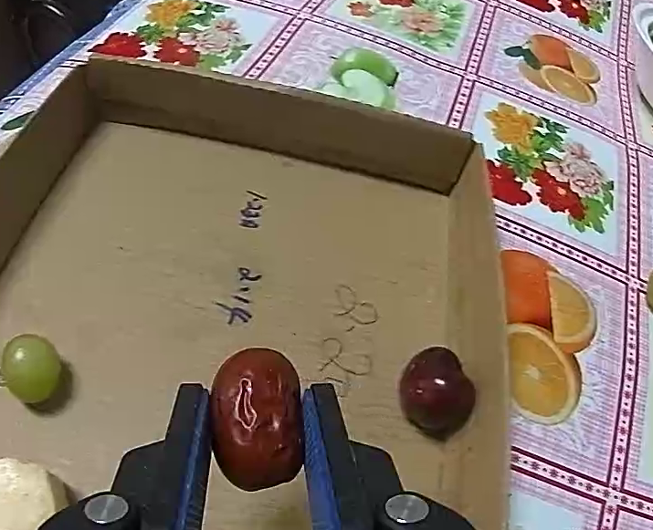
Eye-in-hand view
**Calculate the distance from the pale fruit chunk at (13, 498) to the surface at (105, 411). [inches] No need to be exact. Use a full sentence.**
The vector from the pale fruit chunk at (13, 498) to the surface at (105, 411) has a length of 2in.

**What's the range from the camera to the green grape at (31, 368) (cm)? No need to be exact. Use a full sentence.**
The green grape at (31, 368) appears at a camera distance of 17cm.

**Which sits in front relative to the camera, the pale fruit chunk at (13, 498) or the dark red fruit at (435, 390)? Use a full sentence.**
Comparing the pale fruit chunk at (13, 498) and the dark red fruit at (435, 390), the smaller distance from the camera belongs to the pale fruit chunk.

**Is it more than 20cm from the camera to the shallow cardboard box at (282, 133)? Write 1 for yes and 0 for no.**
1

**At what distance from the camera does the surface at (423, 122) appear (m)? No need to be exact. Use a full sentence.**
From where the picture was taken, the surface at (423, 122) is about 0.26m away.

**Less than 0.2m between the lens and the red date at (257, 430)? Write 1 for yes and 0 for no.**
1

